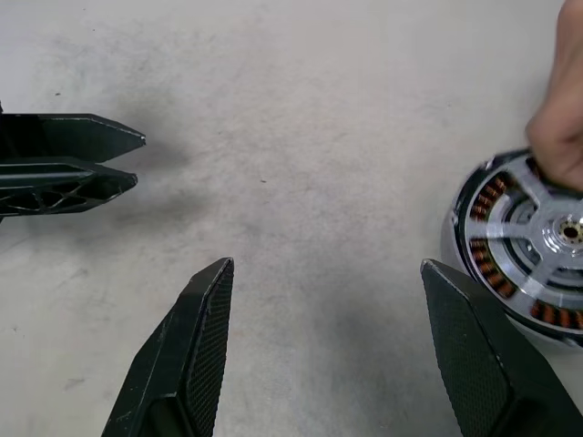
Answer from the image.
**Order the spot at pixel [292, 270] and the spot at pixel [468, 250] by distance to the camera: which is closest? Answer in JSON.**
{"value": "spot at pixel [468, 250]"}

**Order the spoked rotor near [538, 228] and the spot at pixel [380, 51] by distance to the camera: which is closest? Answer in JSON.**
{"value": "spoked rotor near [538, 228]"}

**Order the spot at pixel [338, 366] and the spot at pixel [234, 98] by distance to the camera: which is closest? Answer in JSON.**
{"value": "spot at pixel [338, 366]"}

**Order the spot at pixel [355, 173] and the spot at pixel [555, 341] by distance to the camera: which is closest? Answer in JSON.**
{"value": "spot at pixel [555, 341]"}

